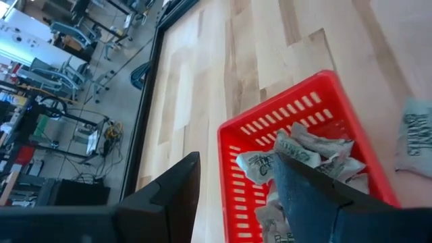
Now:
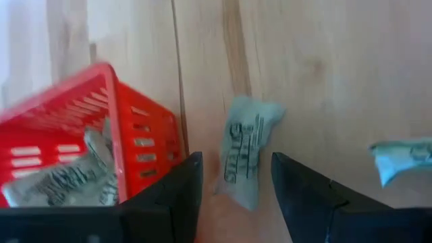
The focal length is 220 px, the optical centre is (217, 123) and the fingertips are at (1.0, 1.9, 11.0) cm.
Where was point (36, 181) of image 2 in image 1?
[252, 156]
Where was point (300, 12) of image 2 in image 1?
out of view
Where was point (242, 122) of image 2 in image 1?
[416, 112]
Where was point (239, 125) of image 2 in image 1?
[412, 115]
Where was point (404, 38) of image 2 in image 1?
out of view
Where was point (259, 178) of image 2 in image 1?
out of view
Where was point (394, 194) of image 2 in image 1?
out of view
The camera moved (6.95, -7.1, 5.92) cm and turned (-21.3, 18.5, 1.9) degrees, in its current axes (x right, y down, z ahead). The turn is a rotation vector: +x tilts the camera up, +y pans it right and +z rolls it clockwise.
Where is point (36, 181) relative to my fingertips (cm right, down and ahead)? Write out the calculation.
In image 1: (252, 156)
Lens distortion: small
With the camera's turn undone = (252, 156) rotated by (21.3, -18.5, -1.9) degrees = (179, 72)
Shift in x = 179 − 36 = 143 px
Pixels from centre = 179 − 217 = -38 px
Depth = (focal length × move right − pixels from centre × move ahead) / shift = (220 × 6.95 − (-38) × 5.92) / 143 = (1529 − (-224.96)) / 143 = 1753.96 / 143 = 12.3 cm
Right of the camera ≈ -10.3 cm
Down from the camera ≈ 3.3 cm
From the fingertips = (right, down, depth) − fingertips = (-10.3, 3.3, 12.3) − (1.0, 1.9, 11.0) = (-11.3, 1.4, 1.3) cm
Between the fingers? no
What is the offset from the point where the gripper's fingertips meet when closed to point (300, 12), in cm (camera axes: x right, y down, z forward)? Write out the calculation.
In image 1: out of view, so can't triangulate
Depth ≈ 11.1 cm
Right of the camera = (x − centre x) × depth / focal length = (300 − 217) × 11.1 / 220 = 4.2 cm
Down from the camera = (y − centre y) × depth / focal length = (12 − 123) × 11.1 / 220 = -5.6 cm
From the fingertips = (right, down, depth) − fingertips = (4.2, -5.6, 11.1) − (1.0, 1.9, 11.0) = (3.2, -7.5, 0.1) cm
Between the fingers? no
